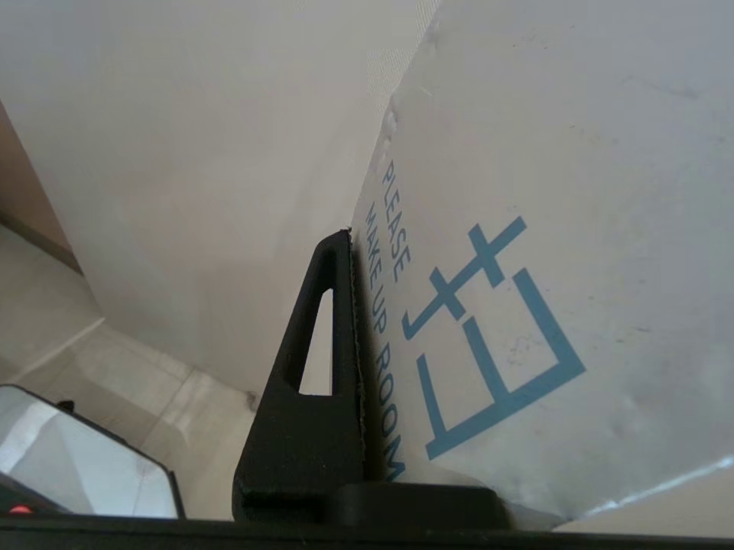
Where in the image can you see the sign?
[593, 252]

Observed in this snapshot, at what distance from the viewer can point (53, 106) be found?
0.428 m

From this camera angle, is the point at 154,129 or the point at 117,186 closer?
the point at 154,129

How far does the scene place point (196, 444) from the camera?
86.0cm

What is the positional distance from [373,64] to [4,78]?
380 mm

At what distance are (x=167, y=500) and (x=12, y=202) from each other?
0.664 metres

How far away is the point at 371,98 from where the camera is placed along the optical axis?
11.21 inches

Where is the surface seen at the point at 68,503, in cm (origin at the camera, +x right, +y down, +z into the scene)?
(-36.2, 27.7, 56.0)

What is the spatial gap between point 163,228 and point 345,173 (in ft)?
0.918

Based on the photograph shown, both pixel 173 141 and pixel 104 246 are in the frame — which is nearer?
pixel 173 141

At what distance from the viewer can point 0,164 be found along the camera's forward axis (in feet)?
2.493

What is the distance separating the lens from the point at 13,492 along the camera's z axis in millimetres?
552

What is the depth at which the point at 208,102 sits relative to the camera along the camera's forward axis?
0.344 metres

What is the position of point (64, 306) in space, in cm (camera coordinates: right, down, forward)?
(-59.6, 6.2, 91.3)

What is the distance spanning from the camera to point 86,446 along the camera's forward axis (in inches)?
23.28

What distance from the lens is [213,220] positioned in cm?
47.2

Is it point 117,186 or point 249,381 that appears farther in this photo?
point 249,381

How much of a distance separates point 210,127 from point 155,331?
1.863 ft
